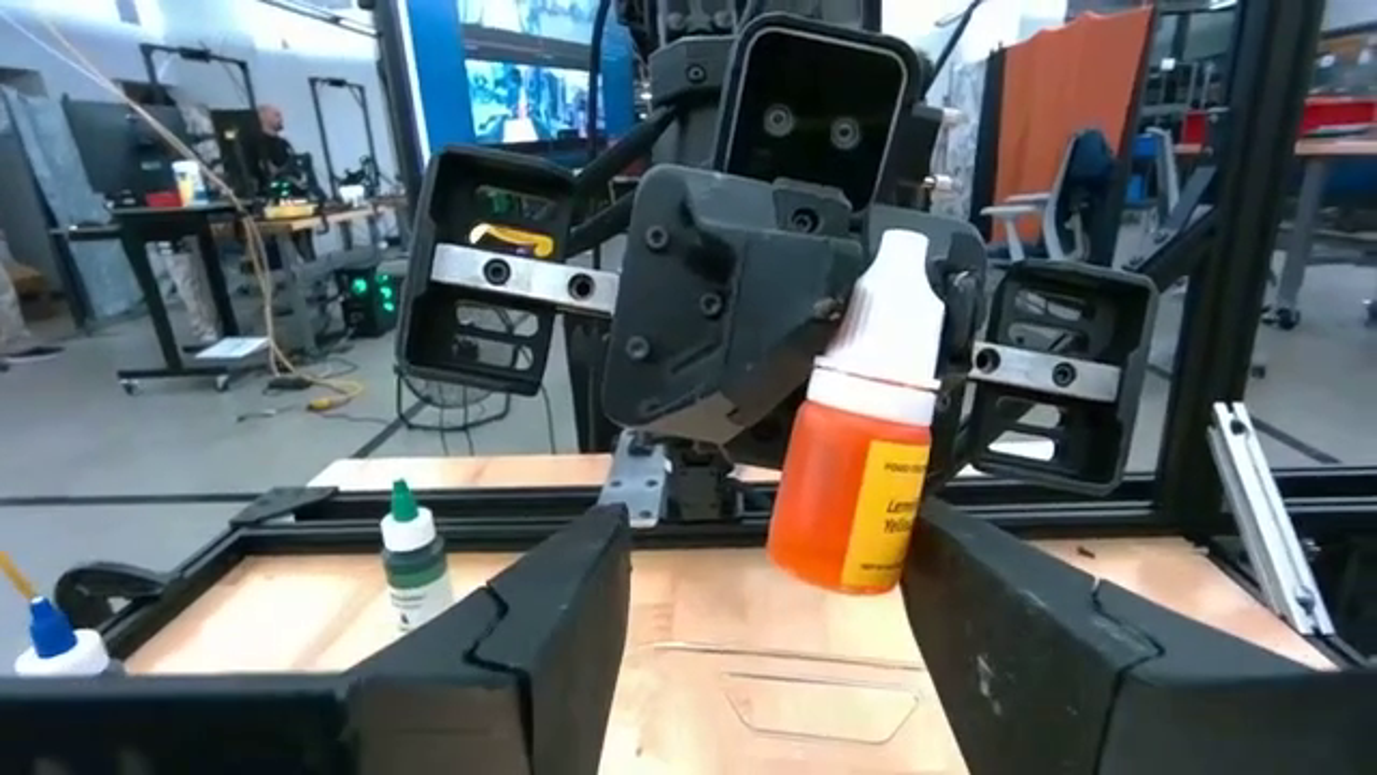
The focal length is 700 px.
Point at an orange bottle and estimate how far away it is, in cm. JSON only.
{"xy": [848, 498], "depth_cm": 8.6}
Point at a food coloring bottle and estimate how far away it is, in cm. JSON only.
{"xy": [414, 545], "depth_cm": 37.9}
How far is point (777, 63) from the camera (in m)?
0.18
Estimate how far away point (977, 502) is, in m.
0.52
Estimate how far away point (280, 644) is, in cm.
42.8
